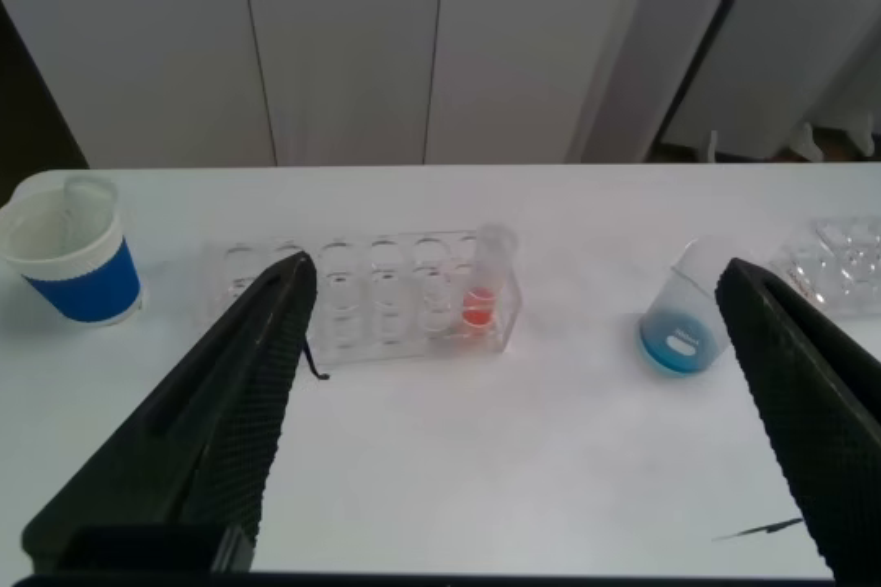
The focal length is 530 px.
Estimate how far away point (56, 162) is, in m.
1.585
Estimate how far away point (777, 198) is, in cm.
65.6
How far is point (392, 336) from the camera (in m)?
0.429
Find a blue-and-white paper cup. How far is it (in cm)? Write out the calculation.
Pixel: (54, 230)
Edge pixels: (45, 193), (80, 322)
Span in the image = √((80 − 45)² + (322 − 193)²) = 134 px
Real span ≈ 9.9 cm
Distance = focal length × real span ÷ span in the image = 530 × 9.9 ÷ 134 = 39.2 cm
